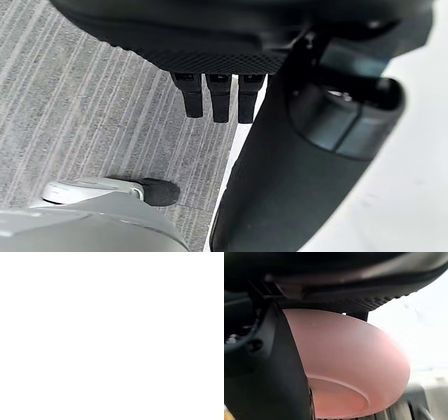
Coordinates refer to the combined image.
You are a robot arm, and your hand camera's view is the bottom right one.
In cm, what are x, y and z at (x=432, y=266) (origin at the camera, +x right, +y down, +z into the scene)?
(3.1, -2.3, 5.7)

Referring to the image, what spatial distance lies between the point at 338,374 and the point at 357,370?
0.034 ft

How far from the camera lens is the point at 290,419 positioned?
0.207 ft

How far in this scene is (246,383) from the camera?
0.049m

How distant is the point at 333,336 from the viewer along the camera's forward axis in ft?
0.265

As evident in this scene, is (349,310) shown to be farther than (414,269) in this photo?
Yes

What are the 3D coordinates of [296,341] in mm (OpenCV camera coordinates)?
(-21, 3, 79)

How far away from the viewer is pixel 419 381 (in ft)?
0.703

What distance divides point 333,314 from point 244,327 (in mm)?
45

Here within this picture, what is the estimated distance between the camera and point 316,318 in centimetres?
8.2

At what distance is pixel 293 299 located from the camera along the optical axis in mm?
64

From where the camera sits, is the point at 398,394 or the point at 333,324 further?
the point at 398,394

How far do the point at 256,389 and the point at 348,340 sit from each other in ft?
0.161

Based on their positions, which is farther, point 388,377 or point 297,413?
point 388,377

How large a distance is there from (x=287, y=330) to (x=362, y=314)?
0.051 meters

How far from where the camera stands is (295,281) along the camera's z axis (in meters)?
0.051

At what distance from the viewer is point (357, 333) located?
0.274 feet

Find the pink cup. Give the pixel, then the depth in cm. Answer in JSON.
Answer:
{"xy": [360, 367], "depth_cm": 8.6}
